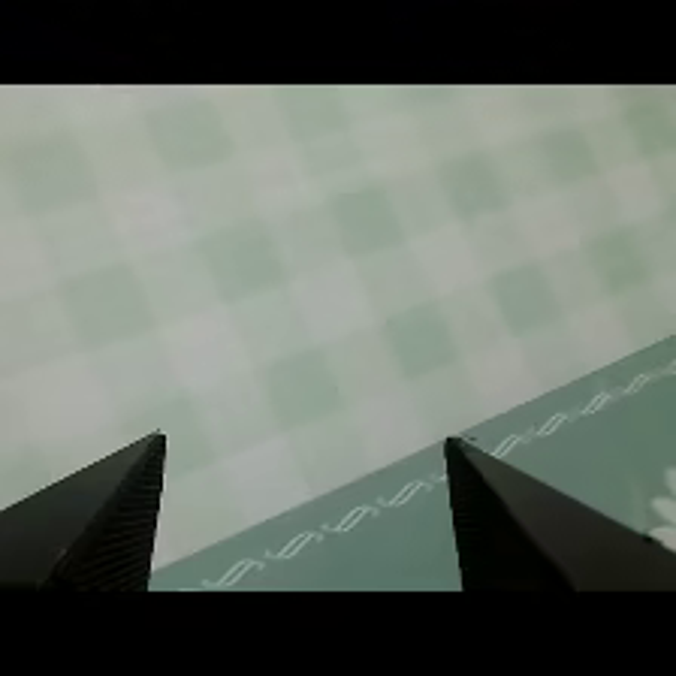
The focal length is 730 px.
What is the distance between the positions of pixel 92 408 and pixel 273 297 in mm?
110

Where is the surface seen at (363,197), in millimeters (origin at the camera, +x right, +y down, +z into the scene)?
(28, -88, 420)

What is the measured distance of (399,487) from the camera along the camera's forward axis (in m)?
0.395

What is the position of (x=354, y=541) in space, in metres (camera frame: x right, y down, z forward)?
(0.021, 0.102, 0.384)

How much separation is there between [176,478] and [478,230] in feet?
0.754

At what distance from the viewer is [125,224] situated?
37.6cm

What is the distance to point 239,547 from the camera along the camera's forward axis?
36.7 centimetres

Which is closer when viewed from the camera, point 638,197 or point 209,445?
point 209,445

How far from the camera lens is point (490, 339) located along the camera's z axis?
427 millimetres

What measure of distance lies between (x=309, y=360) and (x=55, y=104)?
0.617 feet

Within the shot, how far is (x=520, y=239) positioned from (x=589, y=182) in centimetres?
7.2

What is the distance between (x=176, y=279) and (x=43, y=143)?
96 mm

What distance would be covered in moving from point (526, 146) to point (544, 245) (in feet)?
0.220

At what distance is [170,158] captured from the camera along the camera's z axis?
0.389 m

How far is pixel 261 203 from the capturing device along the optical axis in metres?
0.400

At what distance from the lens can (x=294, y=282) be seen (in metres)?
0.397

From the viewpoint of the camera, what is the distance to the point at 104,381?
0.360 metres

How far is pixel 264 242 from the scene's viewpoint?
397mm

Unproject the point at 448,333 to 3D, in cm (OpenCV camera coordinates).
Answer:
(7.7, -0.9, 41.9)
